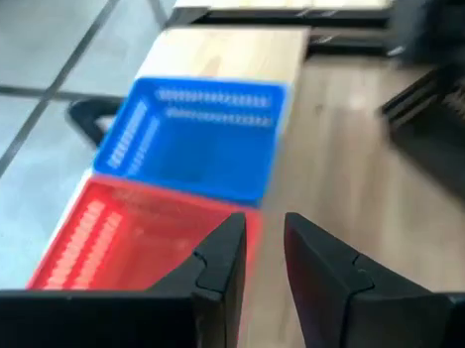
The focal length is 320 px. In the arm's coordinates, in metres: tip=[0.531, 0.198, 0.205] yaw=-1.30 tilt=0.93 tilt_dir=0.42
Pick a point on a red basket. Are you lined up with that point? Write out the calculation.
Red basket: at (136, 243)
Where the gripper would land if lowered straight down: (299, 319)
Gap right in the image: about -0.142 m
Gap up in the image: about 0.062 m
Image right, in the arm's axes = (cos(yaw), sin(yaw)) = (cos(-1.30), sin(-1.30)) = (0.267, -0.964)
Image up, in the arm's axes = (-sin(yaw), cos(yaw)) = (0.964, 0.267)
Move = gap right * image right + gap up * image up = -0.142 * (0.267, -0.964) + 0.062 * (0.964, 0.267) = (0.022, 0.153) m
Target = tip + move = (0.531, 0.198) + (0.022, 0.153) = (0.553, 0.351) m
Distance to move = sqrt(0.022^2 + 0.153^2) = 0.155 m
Lined up (within 0.02 m)? 0.155 >= 0.02, so no
